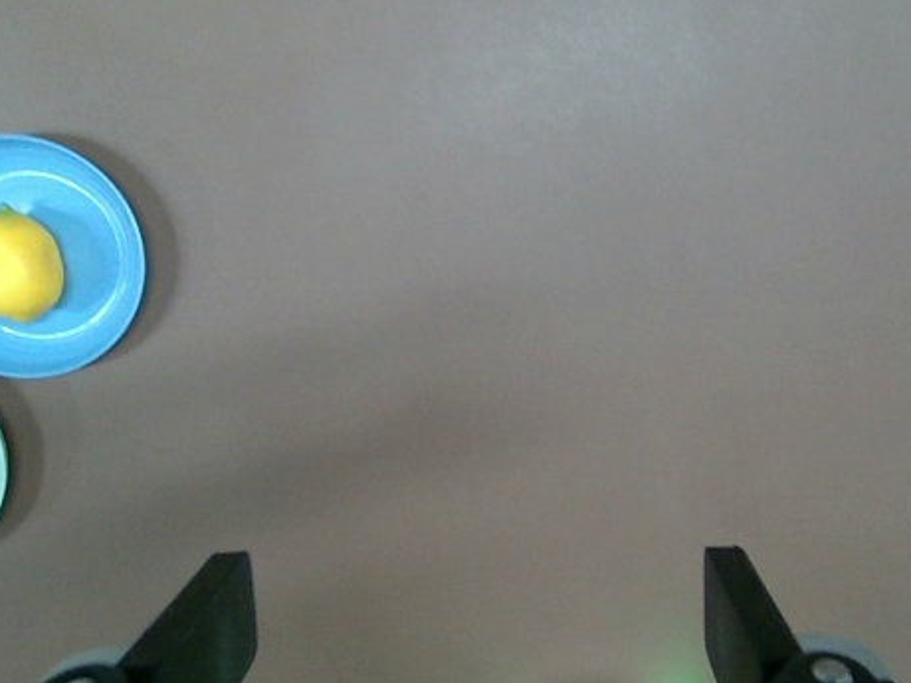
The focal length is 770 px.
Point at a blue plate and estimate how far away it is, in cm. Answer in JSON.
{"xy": [36, 177], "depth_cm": 62.0}
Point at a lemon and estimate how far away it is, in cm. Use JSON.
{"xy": [14, 266], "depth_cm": 57.8}
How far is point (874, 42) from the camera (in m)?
0.647
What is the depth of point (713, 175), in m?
0.658
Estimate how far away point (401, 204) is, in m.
0.649
